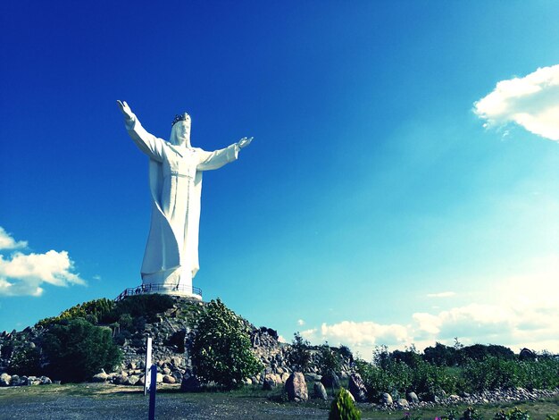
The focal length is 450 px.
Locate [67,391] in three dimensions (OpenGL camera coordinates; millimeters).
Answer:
(-9024, -7732, -19188)

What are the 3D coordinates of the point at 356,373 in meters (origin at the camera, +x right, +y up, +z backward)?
(3.35, -7.06, -19.53)

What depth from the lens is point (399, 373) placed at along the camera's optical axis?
19344 mm

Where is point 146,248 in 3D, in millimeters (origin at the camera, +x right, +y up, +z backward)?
(-12498, -3661, -42500)

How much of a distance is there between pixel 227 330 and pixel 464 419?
34.6 ft

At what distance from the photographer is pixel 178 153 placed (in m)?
44.2

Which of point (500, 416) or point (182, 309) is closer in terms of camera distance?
point (500, 416)

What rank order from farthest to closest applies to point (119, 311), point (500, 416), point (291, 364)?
1. point (119, 311)
2. point (291, 364)
3. point (500, 416)

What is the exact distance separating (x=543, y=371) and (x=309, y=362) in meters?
14.2

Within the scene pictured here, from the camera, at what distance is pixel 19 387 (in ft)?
69.5

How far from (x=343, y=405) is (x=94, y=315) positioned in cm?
3319

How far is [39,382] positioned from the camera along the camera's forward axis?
2250 centimetres

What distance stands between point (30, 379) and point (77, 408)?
979 cm

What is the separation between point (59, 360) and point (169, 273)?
18.3 meters

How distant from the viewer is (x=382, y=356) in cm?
2916

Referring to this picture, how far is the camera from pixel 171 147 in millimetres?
44281

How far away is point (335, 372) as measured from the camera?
1006 inches

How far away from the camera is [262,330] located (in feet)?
133

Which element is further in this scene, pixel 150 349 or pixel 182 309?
pixel 182 309

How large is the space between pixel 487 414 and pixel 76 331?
1967 cm

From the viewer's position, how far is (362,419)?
13578 mm

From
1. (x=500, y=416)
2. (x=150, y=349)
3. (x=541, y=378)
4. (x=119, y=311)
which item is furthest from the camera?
(x=119, y=311)

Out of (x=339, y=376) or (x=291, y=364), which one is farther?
(x=291, y=364)
